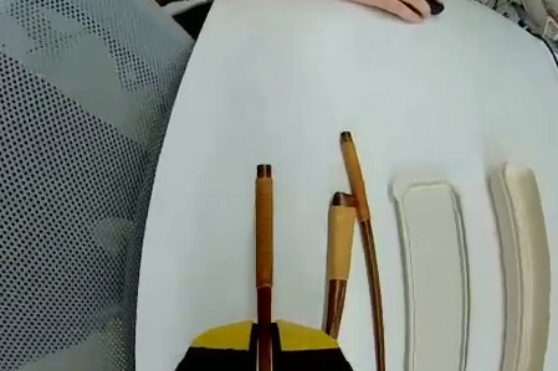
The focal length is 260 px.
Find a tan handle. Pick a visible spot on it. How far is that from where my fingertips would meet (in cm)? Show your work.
Where the fingertips would meet: pixel (281, 312), depth ≈ 12.8 cm
Tan handle: pixel (264, 235), depth ≈ 12.9 cm
Ahead = object depth − fingertip depth = 12.9 − 12.8 = 0.1 cm
Right of the fingertips ≈ -0.9 cm
Down from the fingertips ≈ -4.1 cm
Distance = √(ahead² + right² + down²) = √(0.1² + (-0.9)² + (-4.1)²) = 4.2 cm
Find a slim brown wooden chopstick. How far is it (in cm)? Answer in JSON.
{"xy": [347, 142], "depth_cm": 16.9}
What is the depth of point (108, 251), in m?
0.180
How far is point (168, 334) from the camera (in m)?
0.156
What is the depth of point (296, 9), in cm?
21.3
